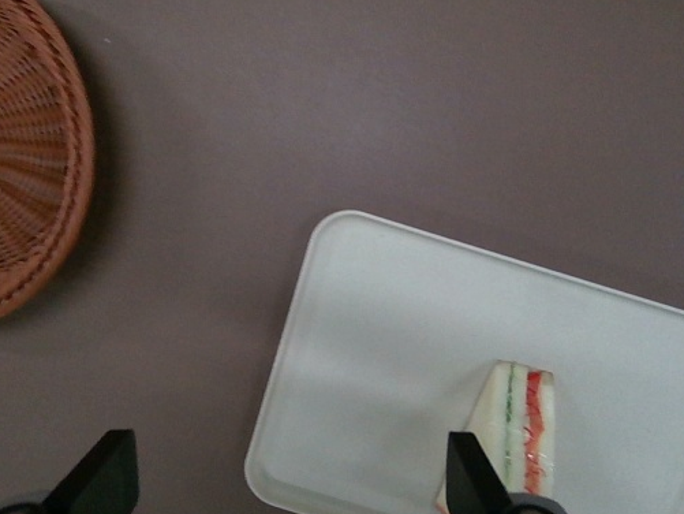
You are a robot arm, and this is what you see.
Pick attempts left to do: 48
[request] Distance of point (518,89) from the lens (cm)? Roughly is fine.
[reply] 42
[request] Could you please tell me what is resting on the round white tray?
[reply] The white tray is actually rectangular with rounded corners, and a sandwich wedge is resting on it.
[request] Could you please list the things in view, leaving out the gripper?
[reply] Woven basket, white tray, sandwich
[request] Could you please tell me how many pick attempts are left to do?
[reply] There are 48 pick attempts left to do.
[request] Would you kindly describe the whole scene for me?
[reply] The camera looks down on a plain greyish-brown surface. A pale tray holding a layered sandwich wedge is at the lower right, and part of an orange-brown woven basket shows at the upper left. Two dark gripper fingers reach in from the bottom edge.
[request] At what distance from the camera does point (586,324) appear (cm)? Roughly is fine.
[reply] 43
